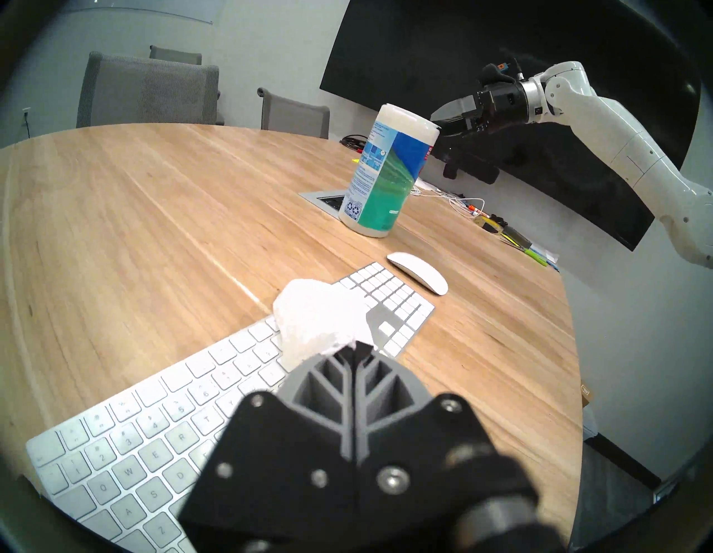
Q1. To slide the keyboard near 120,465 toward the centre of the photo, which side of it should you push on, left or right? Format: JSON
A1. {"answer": "left"}

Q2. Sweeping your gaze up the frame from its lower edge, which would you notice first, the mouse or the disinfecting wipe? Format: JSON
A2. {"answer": "the mouse"}

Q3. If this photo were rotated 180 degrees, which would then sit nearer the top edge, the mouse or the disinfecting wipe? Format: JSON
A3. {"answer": "the mouse"}

